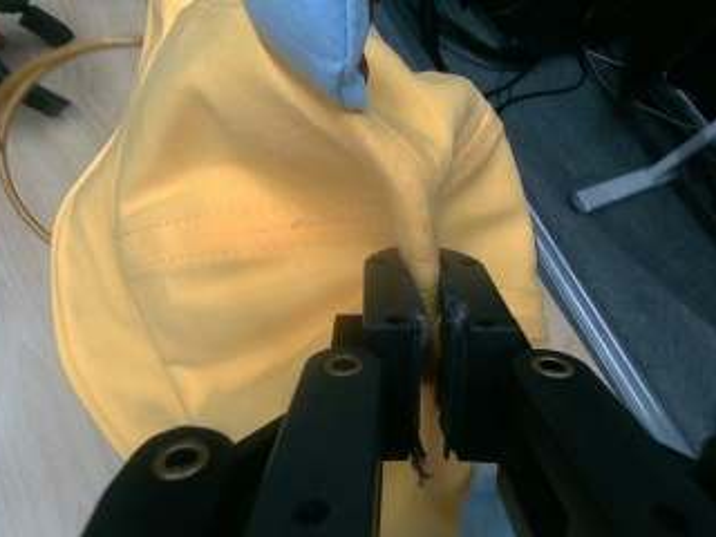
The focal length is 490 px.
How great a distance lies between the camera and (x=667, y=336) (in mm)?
1403

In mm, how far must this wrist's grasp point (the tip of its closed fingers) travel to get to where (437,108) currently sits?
57

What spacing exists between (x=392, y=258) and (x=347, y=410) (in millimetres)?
54

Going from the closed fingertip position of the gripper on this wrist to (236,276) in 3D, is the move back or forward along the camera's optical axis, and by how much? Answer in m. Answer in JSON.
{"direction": "forward", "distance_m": 0.031}

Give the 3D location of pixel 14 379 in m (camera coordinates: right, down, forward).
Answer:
(-0.256, 0.083, 0.367)

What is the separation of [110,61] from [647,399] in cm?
141.0

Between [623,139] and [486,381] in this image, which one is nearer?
[486,381]

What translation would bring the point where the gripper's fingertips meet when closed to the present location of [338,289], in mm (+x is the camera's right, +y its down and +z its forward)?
(-17, 0, 29)

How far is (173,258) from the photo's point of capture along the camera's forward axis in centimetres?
14.9

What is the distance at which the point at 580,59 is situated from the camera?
1853mm

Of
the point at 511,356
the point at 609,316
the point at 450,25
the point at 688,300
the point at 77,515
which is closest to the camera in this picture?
the point at 511,356

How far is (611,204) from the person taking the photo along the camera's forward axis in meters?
1.56

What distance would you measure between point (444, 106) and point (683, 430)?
151.5 cm

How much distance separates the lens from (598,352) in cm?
132.8

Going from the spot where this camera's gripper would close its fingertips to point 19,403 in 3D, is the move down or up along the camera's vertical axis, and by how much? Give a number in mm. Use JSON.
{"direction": "down", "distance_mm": 93}

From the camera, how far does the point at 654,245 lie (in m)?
1.54

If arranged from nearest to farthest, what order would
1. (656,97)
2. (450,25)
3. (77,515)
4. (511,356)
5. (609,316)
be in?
(511,356), (77,515), (609,316), (450,25), (656,97)

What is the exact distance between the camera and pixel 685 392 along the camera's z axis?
1.34 meters

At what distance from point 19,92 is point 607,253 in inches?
58.75

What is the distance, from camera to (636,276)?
1466 millimetres

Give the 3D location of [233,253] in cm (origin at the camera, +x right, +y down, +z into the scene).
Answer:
(-3.6, -0.4, 14.3)

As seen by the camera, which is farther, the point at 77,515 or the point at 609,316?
the point at 609,316

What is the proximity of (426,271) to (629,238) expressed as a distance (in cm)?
165.9

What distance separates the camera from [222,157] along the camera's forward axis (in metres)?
0.14

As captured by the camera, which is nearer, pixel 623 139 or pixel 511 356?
pixel 511 356

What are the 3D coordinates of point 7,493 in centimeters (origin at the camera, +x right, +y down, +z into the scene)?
(-24.0, 15.5, 33.8)

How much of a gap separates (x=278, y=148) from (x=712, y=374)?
66.52 inches
